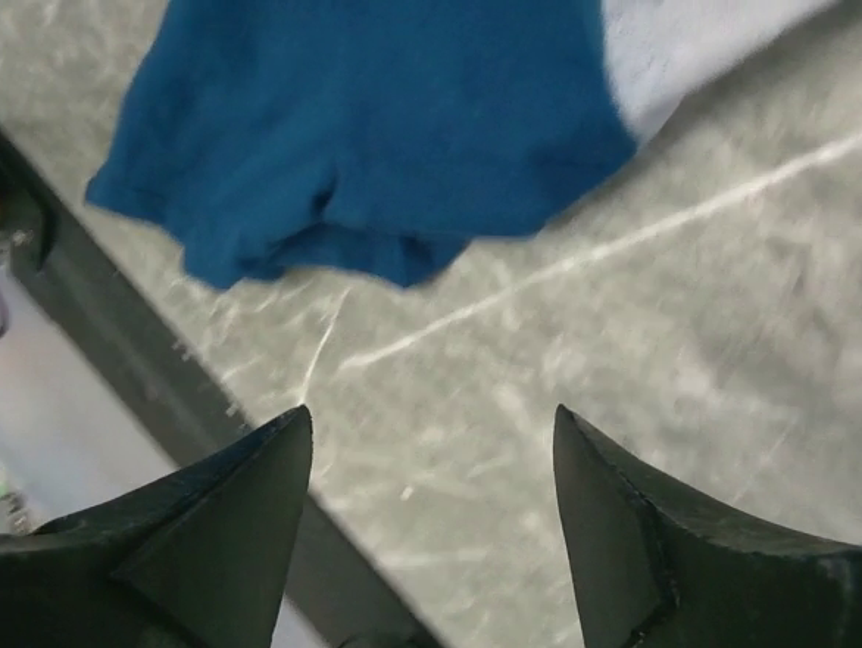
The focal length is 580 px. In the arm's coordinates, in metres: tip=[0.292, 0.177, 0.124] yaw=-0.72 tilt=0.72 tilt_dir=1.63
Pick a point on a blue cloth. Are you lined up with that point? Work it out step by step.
Blue cloth: pixel (365, 136)
Where the gripper would land if lowered vertically: (583, 305)
Gap right in the picture ≈ -0.077 m
Gap up in the picture ≈ 0.065 m
Picture right, in the arm's axes = (cos(yaw), sin(yaw)) = (cos(-0.72), sin(-0.72)) = (0.752, -0.659)
Picture up, in the arm's axes = (-sin(yaw), cos(yaw)) = (0.659, 0.752)
Move = gap right × picture right + gap up × picture up = -0.077 × (0.752, -0.659) + 0.065 × (0.659, 0.752) = (-0.015, 0.100) m
Goal = tip + move = (0.292, 0.177) + (-0.015, 0.100) = (0.277, 0.277) m
Distance to move = √((-0.015)² + 0.100²) = 0.101 m
Lined up (within 0.02 m)? 0.101 ≥ 0.02, so no
